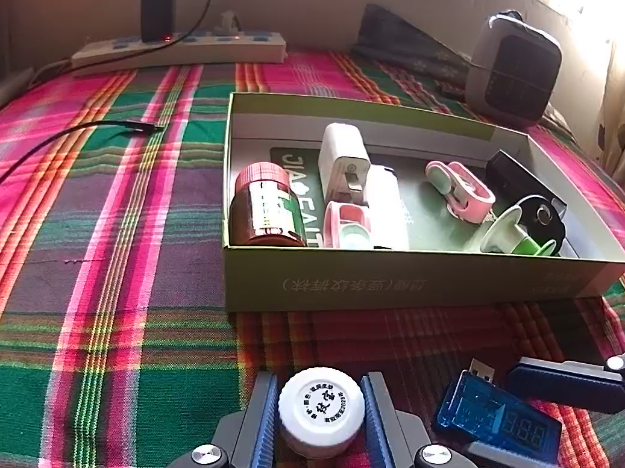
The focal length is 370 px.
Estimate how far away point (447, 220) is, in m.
0.210
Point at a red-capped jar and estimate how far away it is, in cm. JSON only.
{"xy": [267, 208], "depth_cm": 13.9}
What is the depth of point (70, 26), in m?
0.338
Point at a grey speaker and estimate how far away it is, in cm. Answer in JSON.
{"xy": [513, 69], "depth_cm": 32.7}
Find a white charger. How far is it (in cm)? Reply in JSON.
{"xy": [345, 162], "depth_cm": 17.6}
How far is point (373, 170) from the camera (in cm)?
21.0
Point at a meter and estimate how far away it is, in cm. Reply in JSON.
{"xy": [498, 418], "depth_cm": 12.0}
